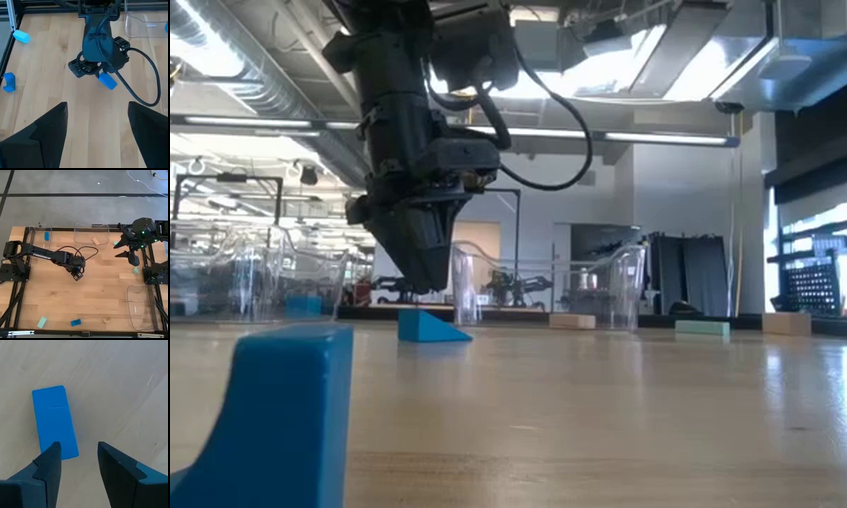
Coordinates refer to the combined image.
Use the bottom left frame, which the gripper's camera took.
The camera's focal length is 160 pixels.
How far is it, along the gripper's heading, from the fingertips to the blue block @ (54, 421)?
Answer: approximately 0.026m
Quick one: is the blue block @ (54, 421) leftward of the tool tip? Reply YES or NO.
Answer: YES
